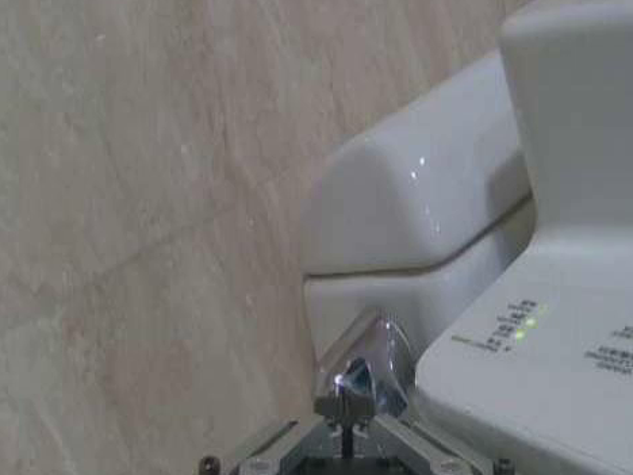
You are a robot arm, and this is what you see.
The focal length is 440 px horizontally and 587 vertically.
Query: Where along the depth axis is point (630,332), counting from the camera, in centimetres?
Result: Its depth is about 12.9 cm.
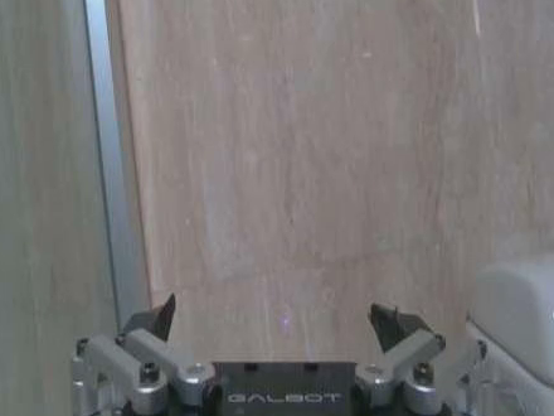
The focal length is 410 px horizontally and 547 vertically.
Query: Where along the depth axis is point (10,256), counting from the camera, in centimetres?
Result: Its depth is about 47.9 cm.
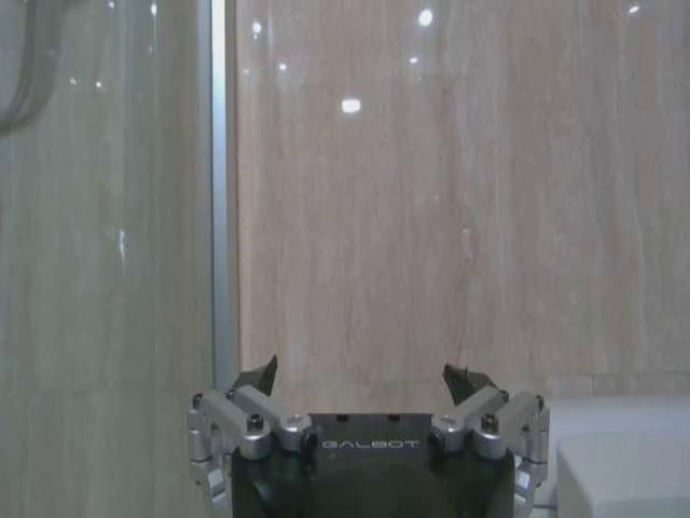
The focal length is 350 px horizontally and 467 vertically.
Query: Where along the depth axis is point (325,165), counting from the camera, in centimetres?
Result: Its depth is about 59.3 cm.
